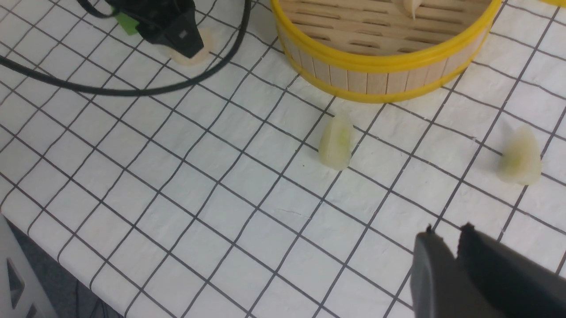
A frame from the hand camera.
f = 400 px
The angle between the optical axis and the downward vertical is 25 deg.
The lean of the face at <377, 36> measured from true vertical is 87 deg.
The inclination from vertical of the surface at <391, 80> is 1 deg.
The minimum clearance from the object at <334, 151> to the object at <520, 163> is 12.6 cm.
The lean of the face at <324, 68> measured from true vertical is 2 deg.
